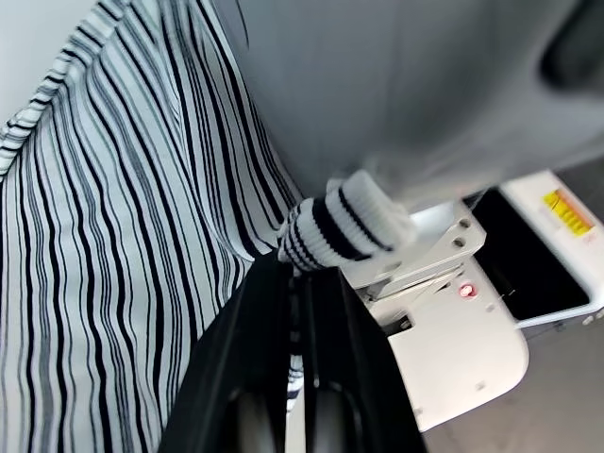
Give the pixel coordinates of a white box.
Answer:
(462, 330)

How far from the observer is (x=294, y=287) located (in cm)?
7.2

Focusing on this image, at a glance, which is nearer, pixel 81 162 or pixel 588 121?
pixel 588 121

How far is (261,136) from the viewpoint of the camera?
166mm

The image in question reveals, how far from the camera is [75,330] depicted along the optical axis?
173mm

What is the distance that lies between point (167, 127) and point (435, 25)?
0.161 metres

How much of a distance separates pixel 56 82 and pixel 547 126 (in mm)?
296

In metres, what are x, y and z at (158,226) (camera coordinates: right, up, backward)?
(-0.089, 0.010, -0.175)

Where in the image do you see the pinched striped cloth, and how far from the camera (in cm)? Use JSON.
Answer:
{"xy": [344, 222], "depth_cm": 6.7}

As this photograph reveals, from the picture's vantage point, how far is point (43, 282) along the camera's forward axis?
18.4 cm

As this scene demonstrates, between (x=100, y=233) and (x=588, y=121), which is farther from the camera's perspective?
(x=100, y=233)

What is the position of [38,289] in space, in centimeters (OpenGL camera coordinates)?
(-17.1, -3.0, -18.3)

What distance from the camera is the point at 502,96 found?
0.082m

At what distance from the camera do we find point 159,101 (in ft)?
0.609

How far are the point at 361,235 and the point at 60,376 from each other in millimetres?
200

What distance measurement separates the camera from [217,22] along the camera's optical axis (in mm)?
175

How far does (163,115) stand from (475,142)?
0.179 meters

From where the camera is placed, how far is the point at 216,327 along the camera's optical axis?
0.207 ft
